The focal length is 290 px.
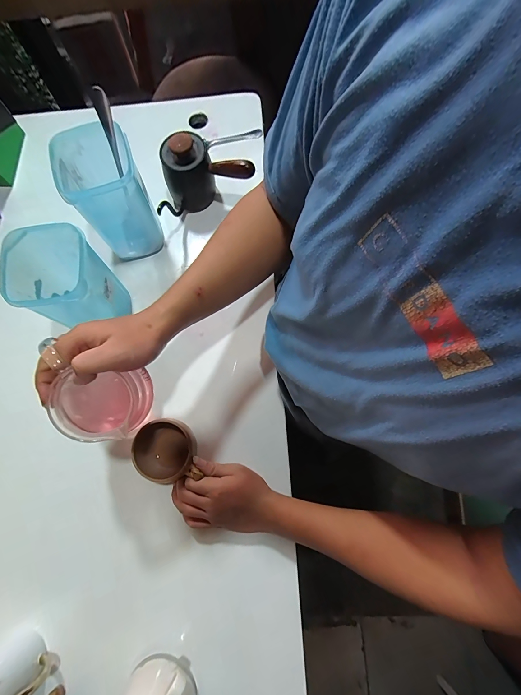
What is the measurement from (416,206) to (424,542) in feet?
0.98

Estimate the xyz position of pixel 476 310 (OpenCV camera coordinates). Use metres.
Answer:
(0.106, -0.016, 0.157)

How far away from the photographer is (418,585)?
0.26 metres

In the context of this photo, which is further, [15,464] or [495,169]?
[15,464]

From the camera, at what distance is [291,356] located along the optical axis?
1.128 feet

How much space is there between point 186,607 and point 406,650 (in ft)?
4.41

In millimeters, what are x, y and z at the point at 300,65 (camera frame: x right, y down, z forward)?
(30, -231, 273)

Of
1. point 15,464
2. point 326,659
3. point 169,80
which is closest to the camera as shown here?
point 15,464

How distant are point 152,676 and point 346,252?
512 mm

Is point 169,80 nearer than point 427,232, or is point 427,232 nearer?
point 427,232

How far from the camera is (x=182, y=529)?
1.288 ft

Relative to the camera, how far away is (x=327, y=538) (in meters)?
0.32

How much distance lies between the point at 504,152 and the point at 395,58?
0.08 m

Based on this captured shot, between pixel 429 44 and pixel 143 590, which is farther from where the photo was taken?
pixel 143 590

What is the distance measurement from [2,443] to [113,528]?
287 mm

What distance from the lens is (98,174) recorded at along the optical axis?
440mm

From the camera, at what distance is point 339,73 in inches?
7.95

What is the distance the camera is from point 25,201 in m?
0.56

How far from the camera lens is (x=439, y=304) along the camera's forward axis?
0.562 ft

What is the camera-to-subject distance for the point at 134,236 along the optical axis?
444 mm

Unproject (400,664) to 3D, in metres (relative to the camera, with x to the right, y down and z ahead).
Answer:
(0.558, 1.284, 1.092)

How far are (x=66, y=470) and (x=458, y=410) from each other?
1.700 ft

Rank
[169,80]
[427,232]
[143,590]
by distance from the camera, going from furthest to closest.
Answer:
[169,80], [143,590], [427,232]
